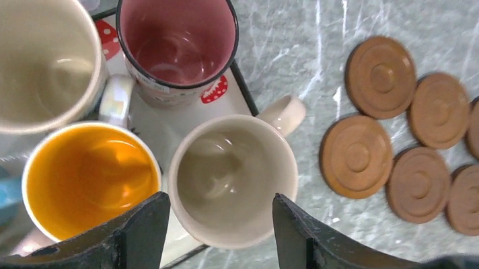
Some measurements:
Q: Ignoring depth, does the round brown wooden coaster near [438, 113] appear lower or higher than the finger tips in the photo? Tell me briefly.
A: In the photo, the round brown wooden coaster near [438, 113] appears higher than the finger tips.
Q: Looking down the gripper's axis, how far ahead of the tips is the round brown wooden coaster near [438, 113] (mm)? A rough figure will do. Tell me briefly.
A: About 240 mm.
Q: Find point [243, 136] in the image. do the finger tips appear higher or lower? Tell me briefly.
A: In the image, the finger tips appear lower than point [243, 136].
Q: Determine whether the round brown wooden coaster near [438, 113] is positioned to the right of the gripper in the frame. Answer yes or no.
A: Yes.
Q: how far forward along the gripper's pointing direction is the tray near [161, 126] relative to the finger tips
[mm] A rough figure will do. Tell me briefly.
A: 151 mm.
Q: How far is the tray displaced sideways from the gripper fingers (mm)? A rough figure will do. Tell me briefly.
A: I'd say 72 mm to the left.
